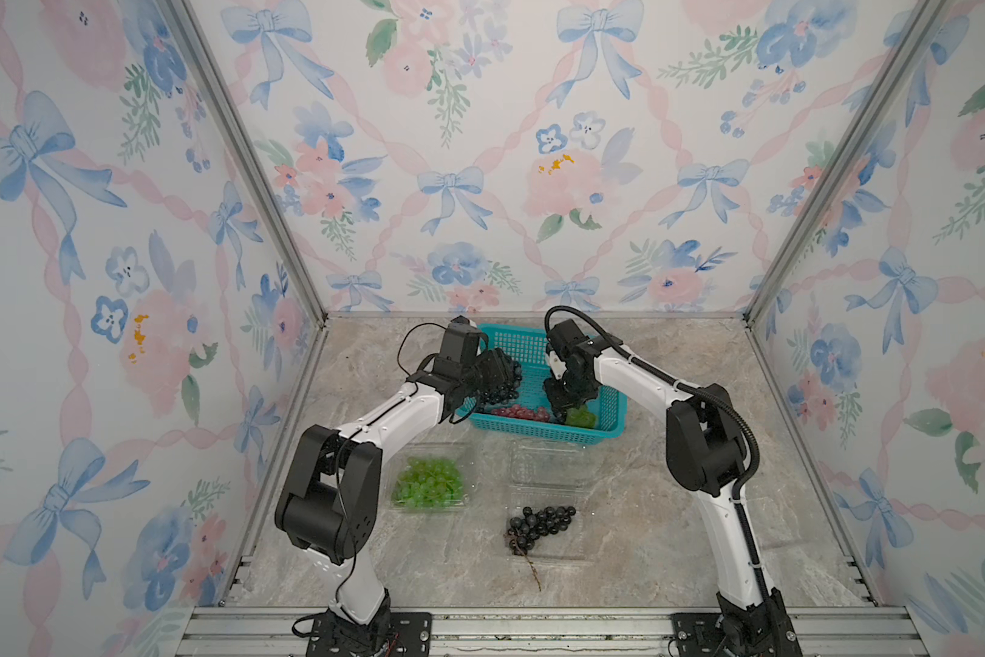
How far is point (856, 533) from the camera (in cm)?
90.8
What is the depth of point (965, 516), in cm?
67.5
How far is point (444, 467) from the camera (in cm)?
88.4
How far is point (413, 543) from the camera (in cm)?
85.8
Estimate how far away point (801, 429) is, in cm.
107.3
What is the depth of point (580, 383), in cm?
85.8
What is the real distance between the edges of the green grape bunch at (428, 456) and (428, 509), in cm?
9.7
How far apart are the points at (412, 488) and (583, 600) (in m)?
0.367
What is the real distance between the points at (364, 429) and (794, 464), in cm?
90.2
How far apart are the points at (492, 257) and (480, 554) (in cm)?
67.9
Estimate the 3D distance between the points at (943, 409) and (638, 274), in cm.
64.9
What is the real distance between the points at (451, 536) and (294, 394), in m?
0.556
